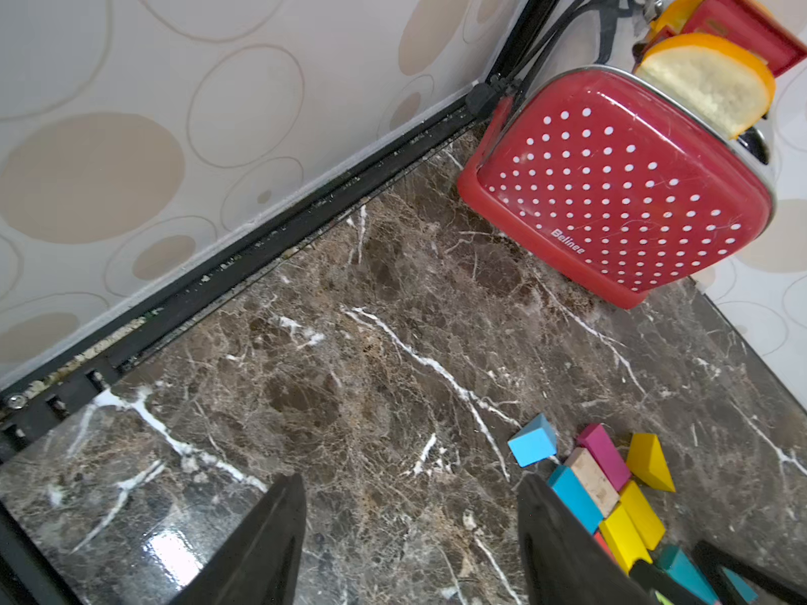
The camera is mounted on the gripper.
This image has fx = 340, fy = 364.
[INFO] distance, fingertips to the pink block at (591, 439): 354 mm
[INFO] jaw tips to the small blue block at (534, 442) forward along the gripper's pointing direction: 185 mm
[INFO] the small blue block at (534, 442) side-to-side offset from the fingertips: right by 130 mm
